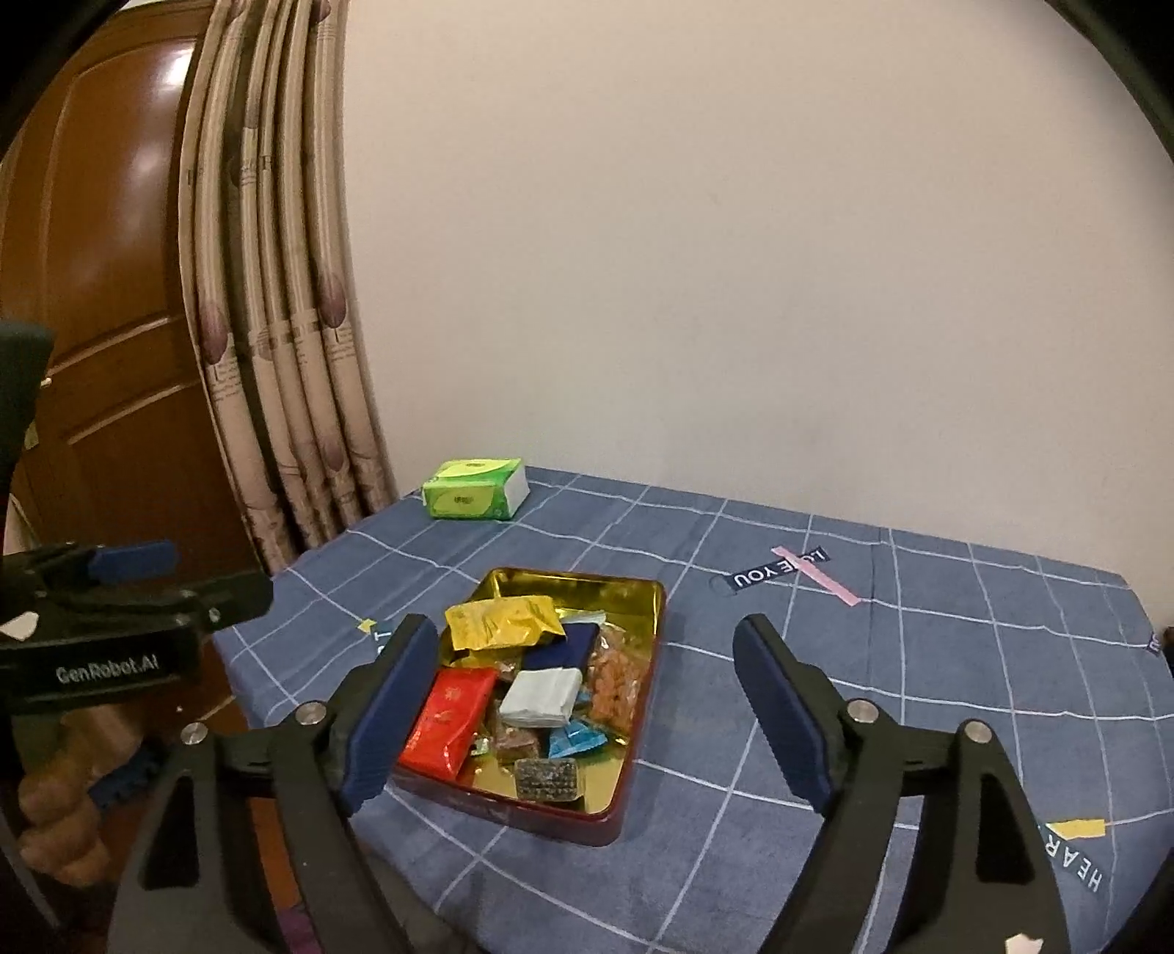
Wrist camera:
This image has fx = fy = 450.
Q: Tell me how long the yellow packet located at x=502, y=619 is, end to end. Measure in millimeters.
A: 96 millimeters
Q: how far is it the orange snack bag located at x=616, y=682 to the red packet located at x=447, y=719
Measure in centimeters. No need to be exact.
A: 13 centimeters
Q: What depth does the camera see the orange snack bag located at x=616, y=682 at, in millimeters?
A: 325 millimeters
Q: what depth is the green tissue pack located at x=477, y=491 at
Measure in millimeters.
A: 621 millimeters
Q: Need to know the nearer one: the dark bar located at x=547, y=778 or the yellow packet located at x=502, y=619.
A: the dark bar
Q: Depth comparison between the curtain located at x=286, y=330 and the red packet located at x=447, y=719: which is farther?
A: the curtain
